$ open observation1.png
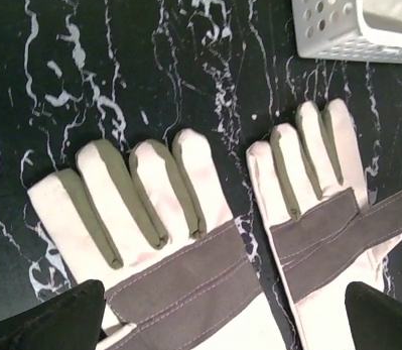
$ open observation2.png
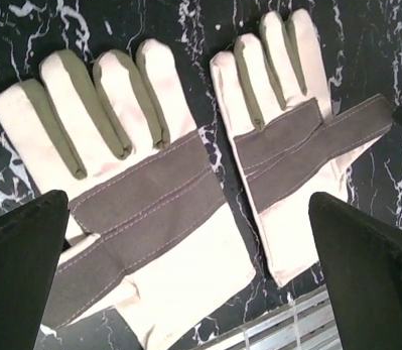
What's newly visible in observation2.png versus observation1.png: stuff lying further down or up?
Down
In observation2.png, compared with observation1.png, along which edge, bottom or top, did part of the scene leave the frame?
Top
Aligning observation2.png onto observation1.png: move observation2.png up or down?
Down
